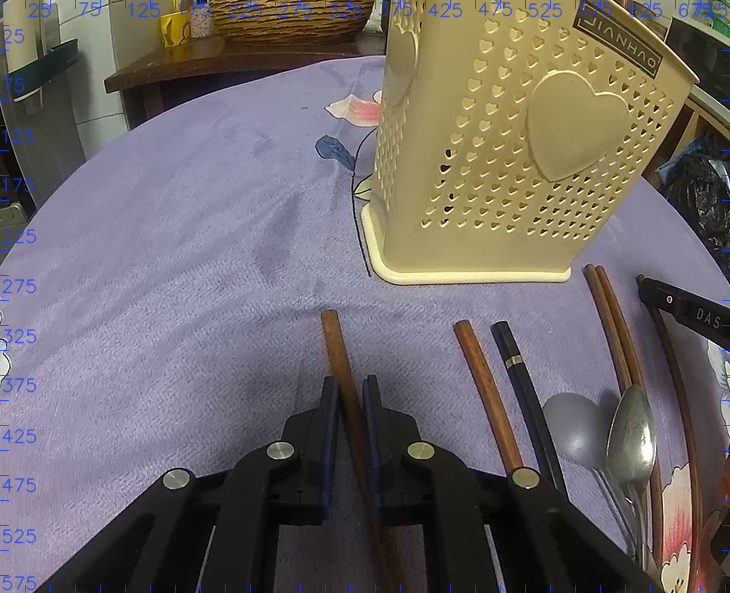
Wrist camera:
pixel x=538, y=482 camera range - 0.062m.
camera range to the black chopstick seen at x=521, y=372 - 0.139m.
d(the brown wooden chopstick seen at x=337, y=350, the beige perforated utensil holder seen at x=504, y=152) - 0.102m.
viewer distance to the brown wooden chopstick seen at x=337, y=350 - 0.135m.
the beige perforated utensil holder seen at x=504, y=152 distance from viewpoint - 0.112m.
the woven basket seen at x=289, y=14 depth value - 0.470m.
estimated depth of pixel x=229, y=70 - 0.511m.
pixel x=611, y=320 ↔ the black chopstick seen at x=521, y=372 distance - 0.090m.
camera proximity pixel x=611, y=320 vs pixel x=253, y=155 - Pixel x=611, y=320.
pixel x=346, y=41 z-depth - 0.597m.
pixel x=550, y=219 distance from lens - 0.148m.
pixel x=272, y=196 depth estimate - 0.194m.
